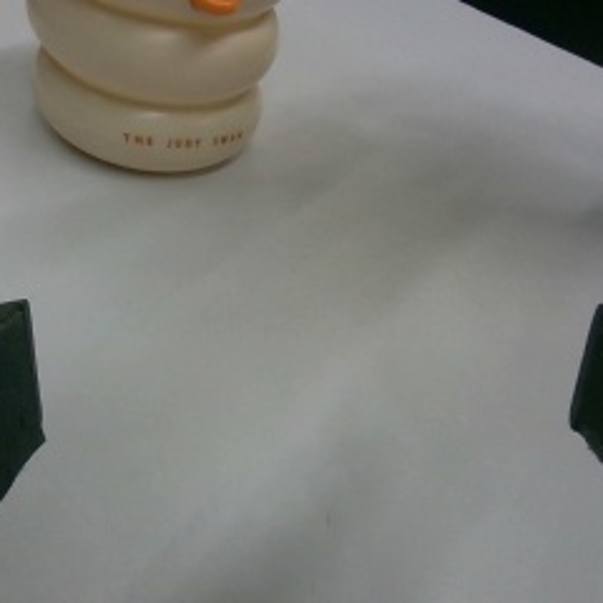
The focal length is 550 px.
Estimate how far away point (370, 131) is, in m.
0.311
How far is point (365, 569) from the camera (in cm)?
14.6
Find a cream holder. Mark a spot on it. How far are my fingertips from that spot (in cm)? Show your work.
Where the fingertips would meet: pixel (300, 338), depth ≈ 11.4 cm
Cream holder: pixel (152, 66), depth ≈ 19.7 cm
Forward = object depth − fingertip depth = 19.7 − 11.4 = 8.3 cm
Right of the fingertips ≈ -4.6 cm
Down from the fingertips ≈ -9.3 cm
Straight-line distance = √(forward² + right² + down²) = √(8.3² + (-4.6)² + (-9.3)²) = 13.3 cm
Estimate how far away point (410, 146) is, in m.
0.310
